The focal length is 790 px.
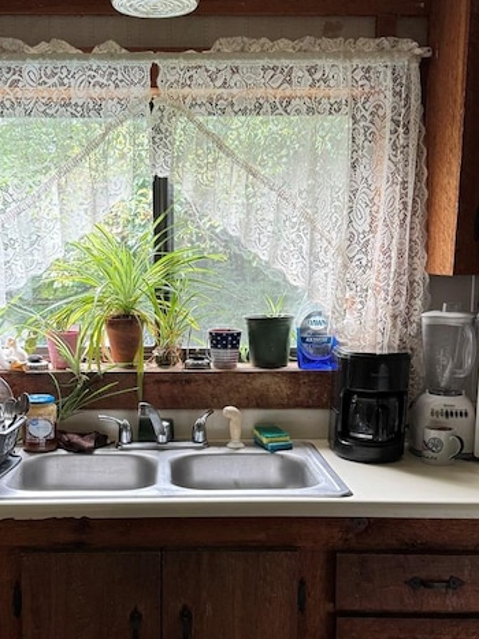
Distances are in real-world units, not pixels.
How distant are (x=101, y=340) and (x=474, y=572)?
120 cm

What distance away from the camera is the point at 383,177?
229 centimetres

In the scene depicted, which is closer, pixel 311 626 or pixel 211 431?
pixel 311 626

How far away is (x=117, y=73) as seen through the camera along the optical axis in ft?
7.35

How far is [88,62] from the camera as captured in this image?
2.23 metres

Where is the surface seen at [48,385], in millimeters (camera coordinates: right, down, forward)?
(-548, 189, 2250)

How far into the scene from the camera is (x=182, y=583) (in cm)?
171

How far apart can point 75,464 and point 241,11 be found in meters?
1.32

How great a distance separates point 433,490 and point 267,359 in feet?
2.22

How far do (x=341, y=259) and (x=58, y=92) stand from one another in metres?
0.91

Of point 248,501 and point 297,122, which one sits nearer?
point 248,501

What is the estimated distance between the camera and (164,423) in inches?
86.4

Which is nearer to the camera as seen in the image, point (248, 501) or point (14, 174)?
point (248, 501)

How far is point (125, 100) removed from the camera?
7.36ft

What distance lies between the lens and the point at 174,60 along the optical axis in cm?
224

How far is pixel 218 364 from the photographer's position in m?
2.30

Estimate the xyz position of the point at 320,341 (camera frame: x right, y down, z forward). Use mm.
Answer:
(233, 67, 2311)

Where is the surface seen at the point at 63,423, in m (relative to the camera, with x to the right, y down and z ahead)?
(-0.51, 0.30, 2.25)

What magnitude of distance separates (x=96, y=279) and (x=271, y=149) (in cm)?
61

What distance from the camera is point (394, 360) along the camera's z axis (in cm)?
206

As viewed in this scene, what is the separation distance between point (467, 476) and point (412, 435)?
241mm
